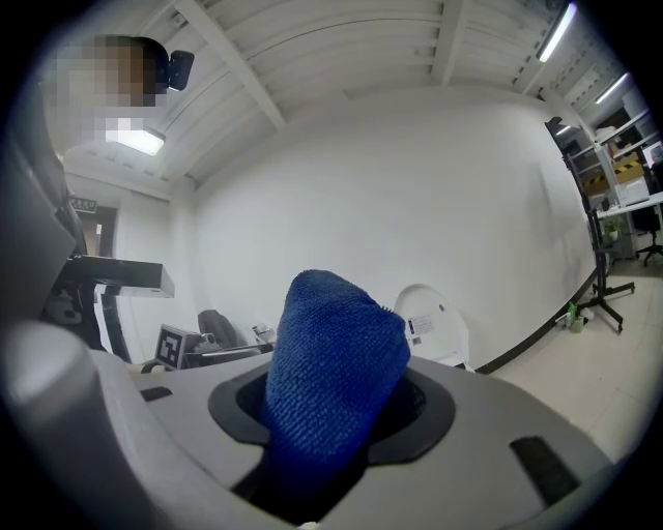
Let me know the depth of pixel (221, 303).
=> around 1.17 m
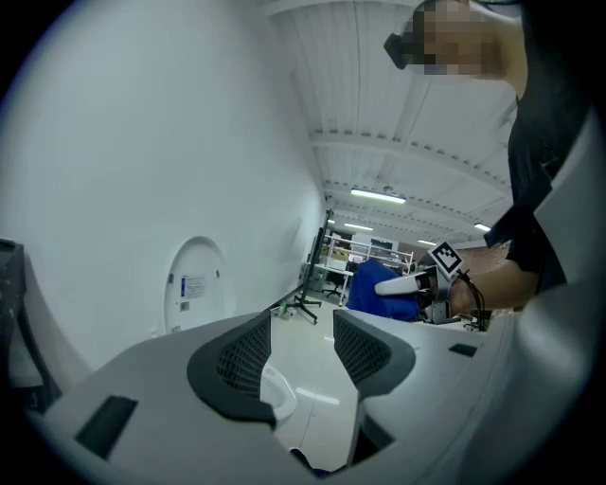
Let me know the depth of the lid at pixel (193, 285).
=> around 0.51 m
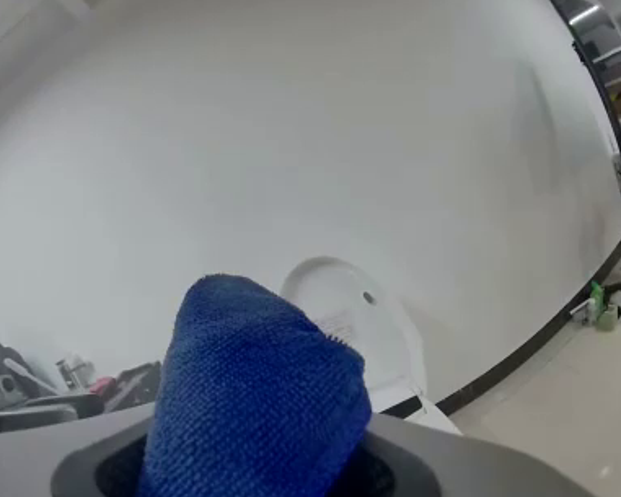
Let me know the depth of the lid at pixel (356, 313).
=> around 0.74 m
